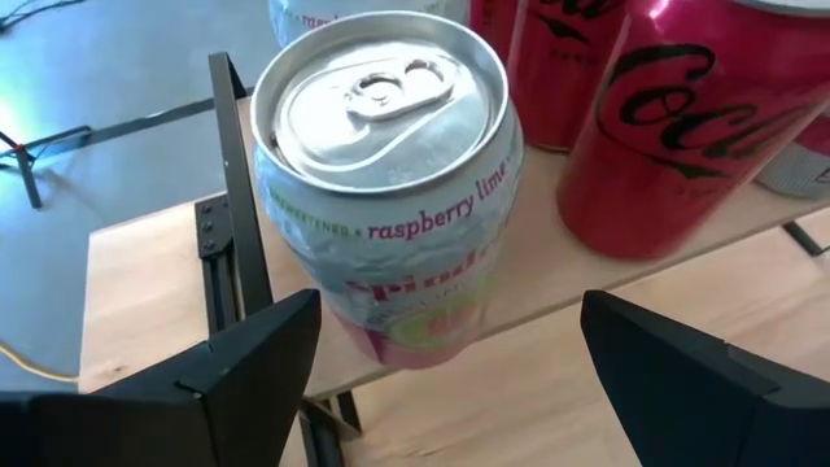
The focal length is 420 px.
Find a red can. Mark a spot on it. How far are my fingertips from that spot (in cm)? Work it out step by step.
Where the fingertips would meet: at (456, 310), depth ≈ 11.0 cm
Red can: at (716, 86), depth ≈ 10.9 cm
Forward = object depth − fingertip depth = 10.9 − 11.0 = -0.1 cm
Right of the fingertips ≈ 6.9 cm
Down from the fingertips ≈ -5.9 cm
Total distance = √(forward² + right² + down²) = √((-0.1)² + 6.9² + (-5.9)²) = 9.1 cm
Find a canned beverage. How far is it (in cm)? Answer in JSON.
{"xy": [391, 149], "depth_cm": 8.7}
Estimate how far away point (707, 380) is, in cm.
6.6
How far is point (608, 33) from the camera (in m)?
0.160
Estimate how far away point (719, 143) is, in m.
0.123
